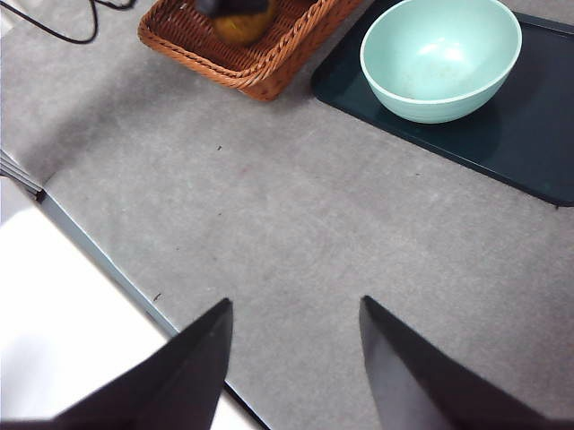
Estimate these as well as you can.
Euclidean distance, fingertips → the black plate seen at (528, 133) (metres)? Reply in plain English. The distance separating the black plate seen at (528, 133) from the fingertips is 0.291 metres.
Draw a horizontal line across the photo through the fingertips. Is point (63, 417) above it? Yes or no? No.
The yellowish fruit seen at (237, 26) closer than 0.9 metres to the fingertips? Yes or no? yes
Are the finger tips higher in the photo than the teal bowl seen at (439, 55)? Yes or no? No.
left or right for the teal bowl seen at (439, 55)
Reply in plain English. To reach the teal bowl seen at (439, 55), the hand has to go right.
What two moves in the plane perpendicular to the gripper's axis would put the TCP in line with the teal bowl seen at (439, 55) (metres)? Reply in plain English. The in-plane displacement from the gripper axis to the teal bowl seen at (439, 55) amounts to 0.134 metres right and 0.073 metres up.
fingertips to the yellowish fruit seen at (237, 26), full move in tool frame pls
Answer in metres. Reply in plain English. The TCP reaches the yellowish fruit seen at (237, 26) after a tool-frame translation of 0.059 metres left, 0.101 metres up and 0.358 metres forward.
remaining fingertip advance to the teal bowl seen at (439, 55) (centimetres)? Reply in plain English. The forward offset of the teal bowl seen at (439, 55) from the gripper's fingertips along the tool axis is 30.2 centimetres.
